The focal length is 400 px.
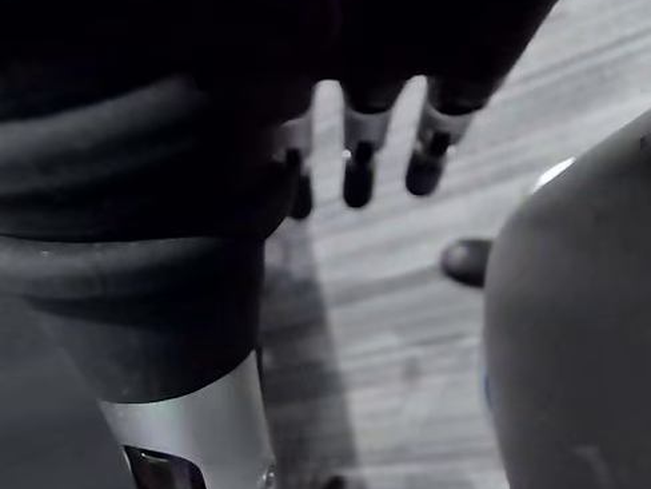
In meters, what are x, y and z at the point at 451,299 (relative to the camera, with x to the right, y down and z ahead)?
(0.178, 0.078, 0.562)

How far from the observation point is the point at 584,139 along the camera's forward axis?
0.510m

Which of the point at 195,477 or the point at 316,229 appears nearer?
the point at 195,477

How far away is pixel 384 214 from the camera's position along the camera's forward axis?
603 millimetres

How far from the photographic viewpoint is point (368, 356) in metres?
0.606

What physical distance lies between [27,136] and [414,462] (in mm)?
644

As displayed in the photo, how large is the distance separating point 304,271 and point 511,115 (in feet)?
1.228

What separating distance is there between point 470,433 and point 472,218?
0.974ft

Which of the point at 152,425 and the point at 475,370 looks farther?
the point at 475,370

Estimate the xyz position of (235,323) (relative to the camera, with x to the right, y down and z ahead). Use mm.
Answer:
(-15, 13, 67)

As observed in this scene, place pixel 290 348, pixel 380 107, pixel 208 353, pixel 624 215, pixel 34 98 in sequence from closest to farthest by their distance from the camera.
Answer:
pixel 34 98 < pixel 208 353 < pixel 380 107 < pixel 624 215 < pixel 290 348

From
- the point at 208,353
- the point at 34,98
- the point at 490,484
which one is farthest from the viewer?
the point at 490,484

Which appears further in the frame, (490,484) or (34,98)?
(490,484)

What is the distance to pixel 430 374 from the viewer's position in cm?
57.1

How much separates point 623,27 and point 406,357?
51.2 centimetres

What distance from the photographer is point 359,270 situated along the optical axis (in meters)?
0.616

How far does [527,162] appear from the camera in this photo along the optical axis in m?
0.533

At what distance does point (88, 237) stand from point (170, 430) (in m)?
0.036

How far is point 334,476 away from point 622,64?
695mm

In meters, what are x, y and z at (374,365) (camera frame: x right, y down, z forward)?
(0.074, 0.183, 0.602)

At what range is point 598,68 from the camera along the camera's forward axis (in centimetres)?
50.9

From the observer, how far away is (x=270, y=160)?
0.205ft

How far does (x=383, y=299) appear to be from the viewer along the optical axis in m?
0.600
